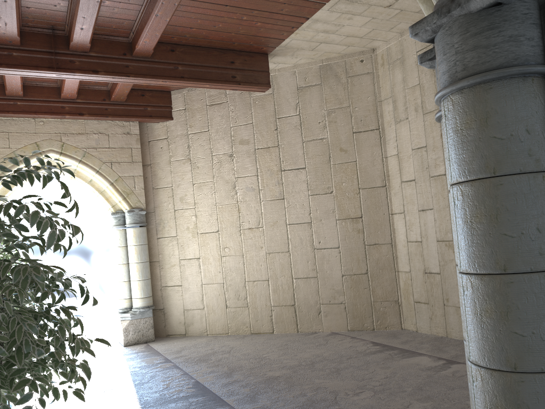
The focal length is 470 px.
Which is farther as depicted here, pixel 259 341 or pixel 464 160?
pixel 259 341

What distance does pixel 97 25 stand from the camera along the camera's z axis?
441 centimetres

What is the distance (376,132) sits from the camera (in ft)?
18.4

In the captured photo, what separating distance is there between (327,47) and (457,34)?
4.56m

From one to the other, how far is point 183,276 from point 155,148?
1796 mm

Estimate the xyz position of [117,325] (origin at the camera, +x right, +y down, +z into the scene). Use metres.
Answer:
(-2.08, 1.34, 6.35)

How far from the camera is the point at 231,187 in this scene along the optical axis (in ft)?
20.2

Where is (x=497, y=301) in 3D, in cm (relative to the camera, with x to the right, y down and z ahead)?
(54, 18, 113)

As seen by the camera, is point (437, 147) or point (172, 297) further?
point (172, 297)

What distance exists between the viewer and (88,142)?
6.03 metres

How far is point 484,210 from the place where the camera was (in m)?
1.14

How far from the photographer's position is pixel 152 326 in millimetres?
6212

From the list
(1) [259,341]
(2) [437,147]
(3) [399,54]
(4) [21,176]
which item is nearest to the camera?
(4) [21,176]

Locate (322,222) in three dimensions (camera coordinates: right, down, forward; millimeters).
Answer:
(612, -44, 5800)

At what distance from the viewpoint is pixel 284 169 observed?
5947 millimetres

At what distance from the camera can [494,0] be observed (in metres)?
1.08

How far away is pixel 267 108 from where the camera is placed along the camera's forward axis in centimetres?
601

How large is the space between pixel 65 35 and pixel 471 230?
14.7ft

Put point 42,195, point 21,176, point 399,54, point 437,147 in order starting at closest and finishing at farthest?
point 21,176, point 437,147, point 399,54, point 42,195

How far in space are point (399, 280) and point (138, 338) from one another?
3388 mm

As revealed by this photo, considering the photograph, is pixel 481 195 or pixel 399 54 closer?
pixel 481 195

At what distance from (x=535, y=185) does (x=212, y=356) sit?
4.44 meters

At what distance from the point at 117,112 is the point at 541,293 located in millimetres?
5883
